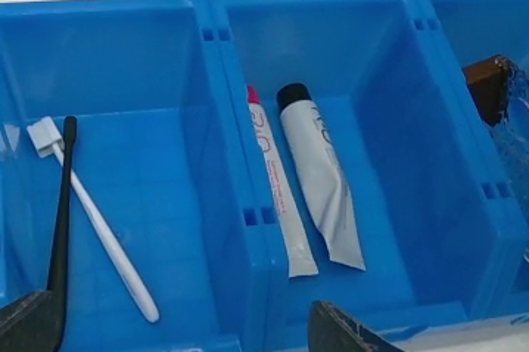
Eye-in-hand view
Prompt: What width must the gripper clear to close on the black-capped tube near 320,171?
[A] 0.9 cm
[B] 3.3 cm
[C] 1.4 cm
[D] 2.1 cm
Response: B

Prompt: Give an estimate of the distance between the black-capped tube near 320,171 and the blue bin near 239,230.
[A] 13.7 cm
[B] 7.6 cm
Response: A

Prompt: what is distance between the black toothbrush near 62,201 and the white toothbrush near 106,237
[A] 1.1 cm
[B] 4.3 cm
[C] 0.6 cm
[D] 2.2 cm
Response: B

Prompt: Given the blue bin near 239,230 and the black-capped tube near 320,171, return the one closer to the camera.
[A] the black-capped tube
[B] the blue bin
Response: B

